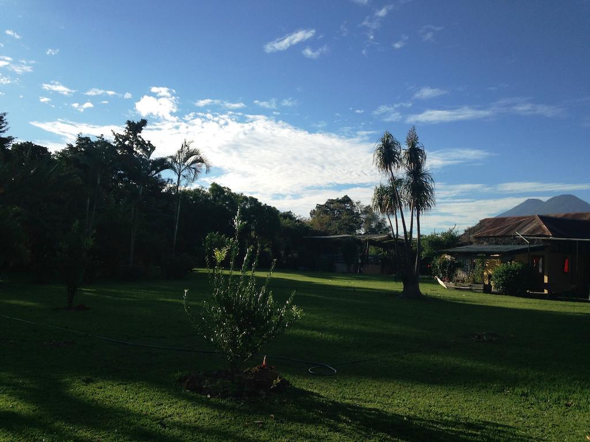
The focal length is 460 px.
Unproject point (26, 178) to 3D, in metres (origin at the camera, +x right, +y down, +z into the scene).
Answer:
(-13.14, -2.07, 22.33)

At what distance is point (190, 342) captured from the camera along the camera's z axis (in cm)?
912

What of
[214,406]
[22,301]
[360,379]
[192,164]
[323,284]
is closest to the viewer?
[214,406]

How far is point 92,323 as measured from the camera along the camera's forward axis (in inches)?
417

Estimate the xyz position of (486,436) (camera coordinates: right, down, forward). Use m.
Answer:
(1.92, 2.16, 4.57)

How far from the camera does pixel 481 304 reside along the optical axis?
1895 cm

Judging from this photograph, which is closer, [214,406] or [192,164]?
[214,406]

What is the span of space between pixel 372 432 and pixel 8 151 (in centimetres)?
3310

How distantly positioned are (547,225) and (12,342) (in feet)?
96.1

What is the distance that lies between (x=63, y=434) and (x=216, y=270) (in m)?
2.47

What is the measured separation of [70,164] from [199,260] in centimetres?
1155

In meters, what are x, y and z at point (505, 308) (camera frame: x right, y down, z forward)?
(7.99, 3.34, 17.33)

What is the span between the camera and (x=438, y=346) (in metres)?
9.57

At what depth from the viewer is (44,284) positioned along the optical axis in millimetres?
20922

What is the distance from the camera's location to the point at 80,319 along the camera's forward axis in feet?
36.2

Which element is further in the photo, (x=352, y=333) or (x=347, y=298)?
(x=347, y=298)

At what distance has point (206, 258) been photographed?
6.58 meters

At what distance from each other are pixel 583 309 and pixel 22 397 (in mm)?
19503

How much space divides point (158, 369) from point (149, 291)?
486 inches

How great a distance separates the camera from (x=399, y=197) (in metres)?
20.6

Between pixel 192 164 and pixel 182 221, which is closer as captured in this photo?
pixel 192 164

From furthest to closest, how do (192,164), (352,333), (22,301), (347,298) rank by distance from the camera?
1. (192,164)
2. (347,298)
3. (22,301)
4. (352,333)

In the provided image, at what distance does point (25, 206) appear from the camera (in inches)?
929
